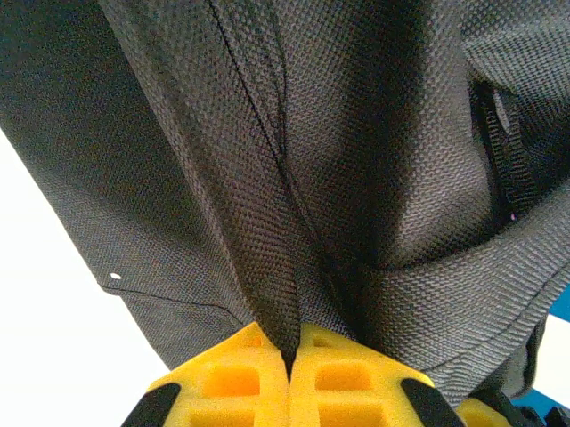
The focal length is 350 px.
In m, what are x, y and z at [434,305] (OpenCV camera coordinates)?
(0.035, 0.022, 0.081)

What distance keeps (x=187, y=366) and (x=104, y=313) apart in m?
0.148

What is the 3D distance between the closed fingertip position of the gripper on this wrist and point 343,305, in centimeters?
1.8

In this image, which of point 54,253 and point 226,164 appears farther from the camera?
point 54,253

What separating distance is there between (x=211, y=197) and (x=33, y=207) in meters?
0.130

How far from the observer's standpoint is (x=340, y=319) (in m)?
0.100

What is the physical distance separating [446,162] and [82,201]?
11.4 centimetres

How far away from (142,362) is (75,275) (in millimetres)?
79

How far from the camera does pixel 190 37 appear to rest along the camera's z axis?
0.061 metres

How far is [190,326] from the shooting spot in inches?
5.69

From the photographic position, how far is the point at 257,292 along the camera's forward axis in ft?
0.238

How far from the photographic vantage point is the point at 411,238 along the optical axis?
0.270ft

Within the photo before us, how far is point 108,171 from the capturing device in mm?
114

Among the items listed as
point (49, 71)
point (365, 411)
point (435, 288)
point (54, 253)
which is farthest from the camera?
point (54, 253)

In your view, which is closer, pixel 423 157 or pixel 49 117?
pixel 423 157

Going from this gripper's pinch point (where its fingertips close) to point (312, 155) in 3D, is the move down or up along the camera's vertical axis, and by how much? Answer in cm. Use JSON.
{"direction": "up", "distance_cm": 5.0}

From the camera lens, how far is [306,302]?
9.8cm

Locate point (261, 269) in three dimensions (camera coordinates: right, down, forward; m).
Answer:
(-0.005, 0.012, 0.072)

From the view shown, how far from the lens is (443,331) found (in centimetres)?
8.3

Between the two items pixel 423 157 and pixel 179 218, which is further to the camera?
pixel 179 218

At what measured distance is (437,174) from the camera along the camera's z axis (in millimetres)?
78

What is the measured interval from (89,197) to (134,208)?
1.6 cm

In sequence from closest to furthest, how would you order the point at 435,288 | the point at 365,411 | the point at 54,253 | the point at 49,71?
the point at 365,411, the point at 435,288, the point at 49,71, the point at 54,253

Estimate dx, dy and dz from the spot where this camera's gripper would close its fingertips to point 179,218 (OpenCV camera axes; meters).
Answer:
(-0.038, -0.033, 0.025)

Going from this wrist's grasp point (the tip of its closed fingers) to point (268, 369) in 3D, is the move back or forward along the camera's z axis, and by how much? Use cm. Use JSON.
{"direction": "back", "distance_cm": 2.6}

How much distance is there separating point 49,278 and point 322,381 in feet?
0.505

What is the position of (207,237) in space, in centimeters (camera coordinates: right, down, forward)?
(-2.6, 0.8, 11.7)
